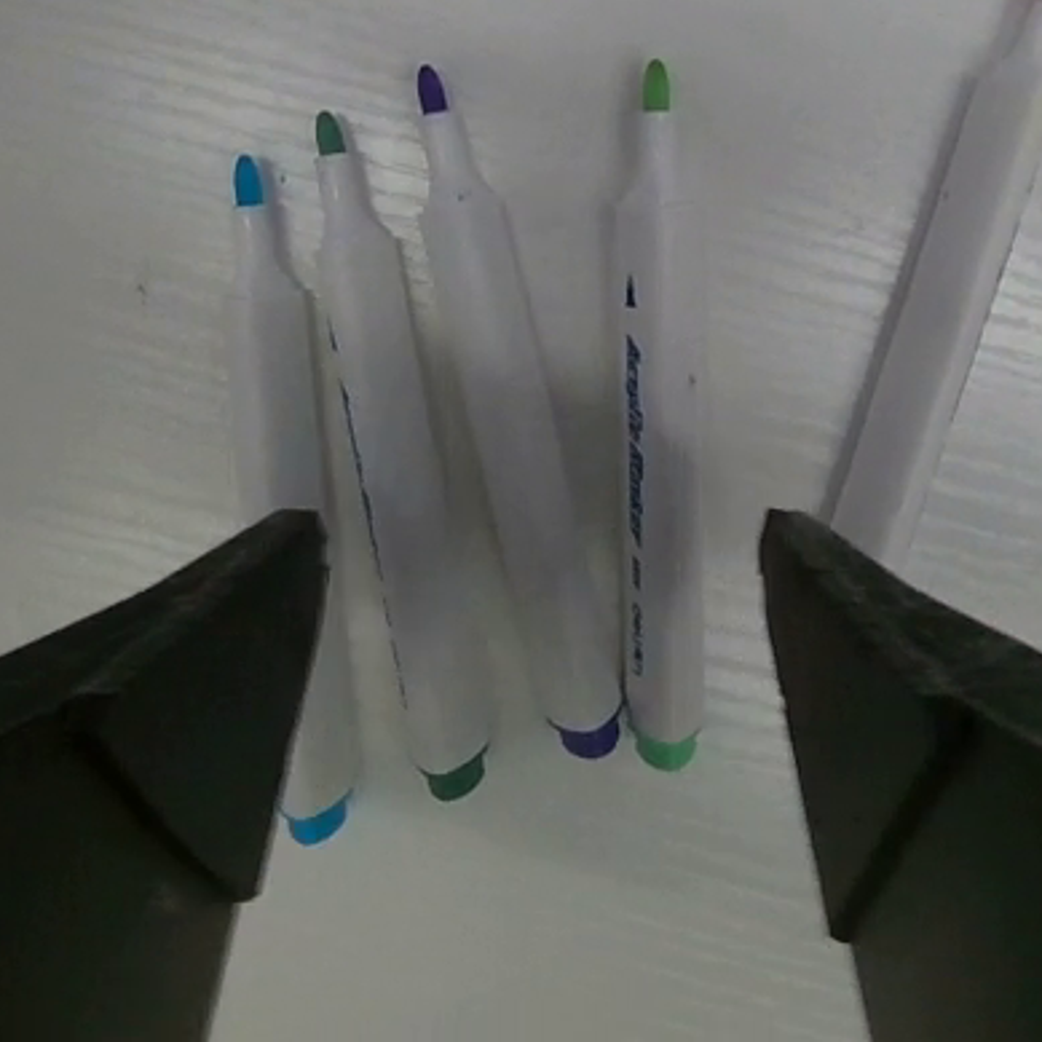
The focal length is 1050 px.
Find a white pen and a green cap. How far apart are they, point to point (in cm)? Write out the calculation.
White pen: at (1005, 129), depth ≈ 15.9 cm
Green cap: at (660, 754), depth ≈ 17.9 cm
Offset in the image plane ≈ 11.3 cm
Depth offset = 17.9 - 15.9 = 2.0 cm
Straight-line distance = sqrt(offset in the image plane^2 + depth offset^2) = sqrt(11.3^2 + 2.0^2) = 11.5 cm
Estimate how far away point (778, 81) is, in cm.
15.9
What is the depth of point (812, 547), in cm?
12.5
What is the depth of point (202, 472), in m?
0.17
